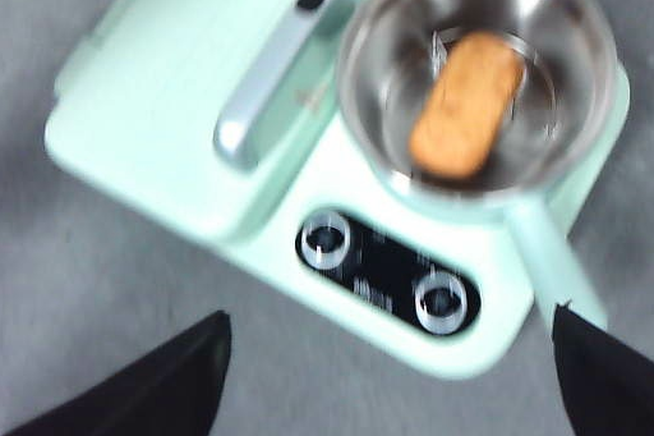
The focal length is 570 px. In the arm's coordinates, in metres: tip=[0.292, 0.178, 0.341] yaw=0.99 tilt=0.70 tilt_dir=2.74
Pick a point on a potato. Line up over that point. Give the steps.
Potato: pixel (465, 104)
Going straight down, the gripper lands at: (449, 361)
Offset right in the picture ≈ 0.017 m
Offset up in the picture ≈ 0.135 m
Picture right, in the arm's axes = (cos(yaw), sin(yaw)) = (cos(0.99), sin(0.99)) = (0.549, 0.836)
Picture up, in the arm's axes = (-sin(yaw), cos(yaw)) = (-0.836, 0.549)
Move = offset right × picture right + offset up × picture up = 0.017 × (0.549, 0.836) + 0.135 × (-0.836, 0.549) = (-0.104, 0.088) m
Goal = tip + move = (0.292, 0.178) + (-0.104, 0.088) = (0.188, 0.266) m
Distance to move = √((-0.104)² + 0.088²) = 0.136 m
Lined up before the move (within 0.02 m)? 0.136 ≥ 0.02, so no
